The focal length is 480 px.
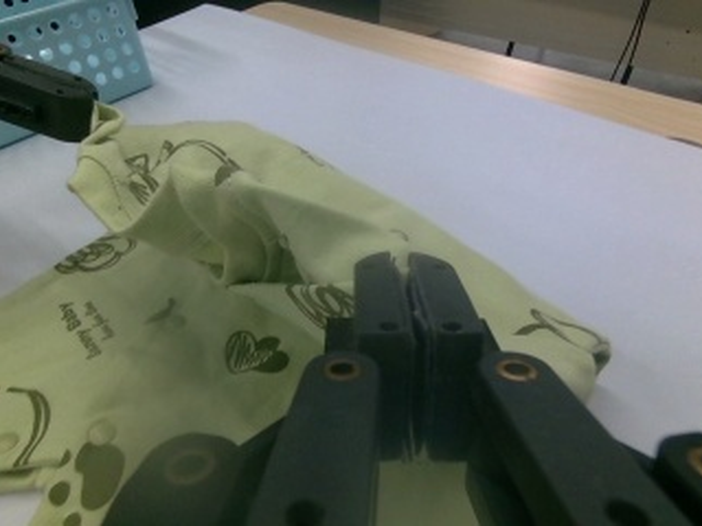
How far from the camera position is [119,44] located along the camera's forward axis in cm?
39.6

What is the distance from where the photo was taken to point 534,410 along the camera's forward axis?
0.194 ft

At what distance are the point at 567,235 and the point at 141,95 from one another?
1.224 ft

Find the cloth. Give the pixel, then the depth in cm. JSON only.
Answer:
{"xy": [112, 316], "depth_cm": 23.6}

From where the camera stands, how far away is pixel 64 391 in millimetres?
207

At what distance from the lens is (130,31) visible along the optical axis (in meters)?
0.397

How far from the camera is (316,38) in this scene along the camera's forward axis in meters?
0.480

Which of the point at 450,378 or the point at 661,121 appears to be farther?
the point at 661,121

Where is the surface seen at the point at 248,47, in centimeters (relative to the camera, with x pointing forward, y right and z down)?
(48.1, -10.3, -21.9)

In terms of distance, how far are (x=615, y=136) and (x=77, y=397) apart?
1.134 feet

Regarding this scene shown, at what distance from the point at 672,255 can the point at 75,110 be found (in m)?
0.289

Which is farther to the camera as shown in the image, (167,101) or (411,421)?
(167,101)

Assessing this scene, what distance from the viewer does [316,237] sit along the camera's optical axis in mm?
117

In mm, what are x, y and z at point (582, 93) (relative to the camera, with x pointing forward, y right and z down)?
(403, 198, -146)

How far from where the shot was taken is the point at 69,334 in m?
0.233

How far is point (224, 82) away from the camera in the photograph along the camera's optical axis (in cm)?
42.6

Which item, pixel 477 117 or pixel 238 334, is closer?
pixel 238 334

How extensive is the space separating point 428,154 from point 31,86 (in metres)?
0.222
